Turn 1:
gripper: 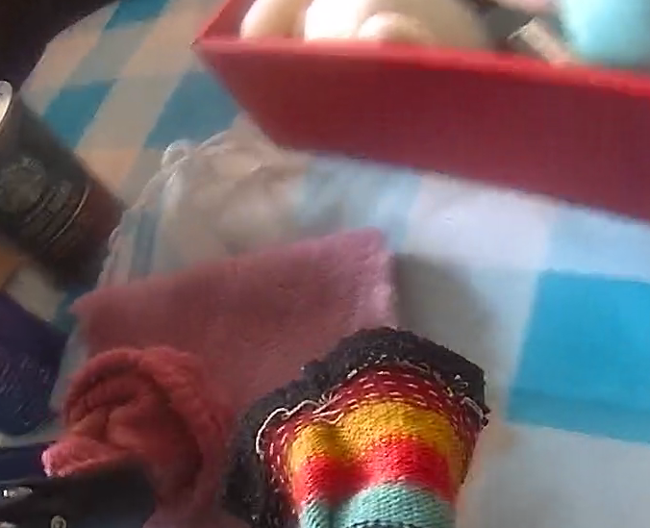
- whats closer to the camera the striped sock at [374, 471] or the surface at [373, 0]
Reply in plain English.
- Closer: the striped sock at [374, 471]
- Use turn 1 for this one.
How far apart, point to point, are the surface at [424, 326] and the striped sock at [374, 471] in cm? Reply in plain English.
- roughly 13.5 cm
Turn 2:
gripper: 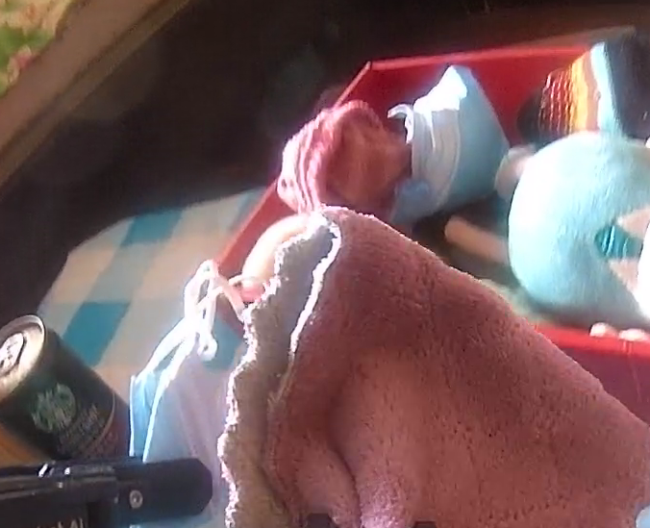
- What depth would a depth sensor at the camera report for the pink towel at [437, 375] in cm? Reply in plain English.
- Somewhere near 13.6 cm.
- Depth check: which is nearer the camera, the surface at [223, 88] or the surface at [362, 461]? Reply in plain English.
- It looks like the surface at [362, 461] is nearer.
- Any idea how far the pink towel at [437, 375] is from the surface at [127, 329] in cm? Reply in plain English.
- Looks like 36.6 cm.
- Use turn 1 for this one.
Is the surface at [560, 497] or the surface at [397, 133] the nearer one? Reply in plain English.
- The surface at [560, 497] is the nearer one.
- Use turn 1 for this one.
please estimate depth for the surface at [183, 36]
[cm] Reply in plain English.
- Depth: 42.7 cm.
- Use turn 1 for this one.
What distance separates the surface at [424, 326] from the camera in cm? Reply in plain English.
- Estimated at 24.9 cm.
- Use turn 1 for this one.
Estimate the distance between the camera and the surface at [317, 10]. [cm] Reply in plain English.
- Somewhere near 26.2 cm.
